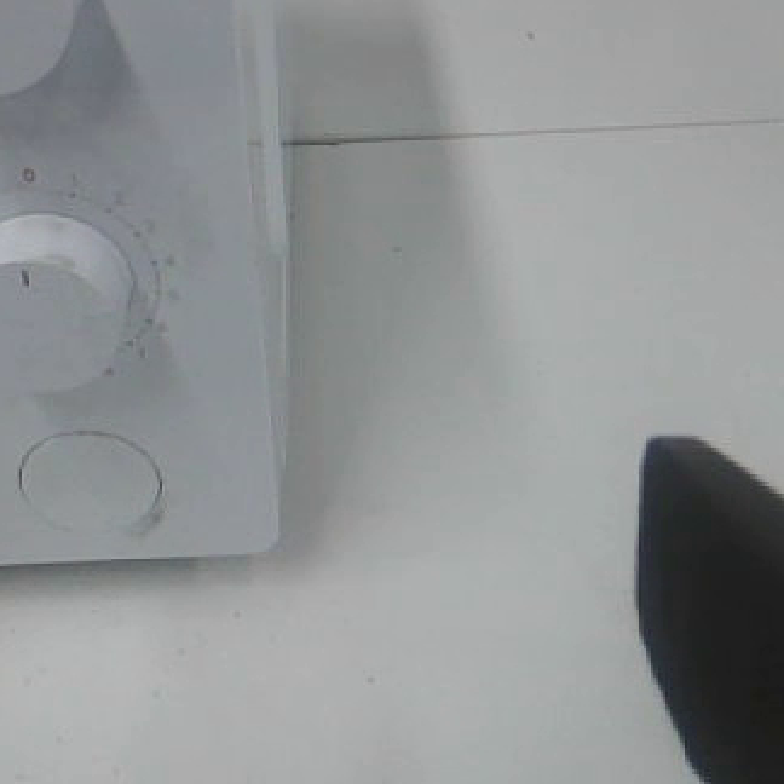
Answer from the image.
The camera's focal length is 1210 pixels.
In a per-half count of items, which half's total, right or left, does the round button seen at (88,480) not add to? Right.
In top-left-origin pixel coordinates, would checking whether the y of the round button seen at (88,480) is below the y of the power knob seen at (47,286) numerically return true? No.
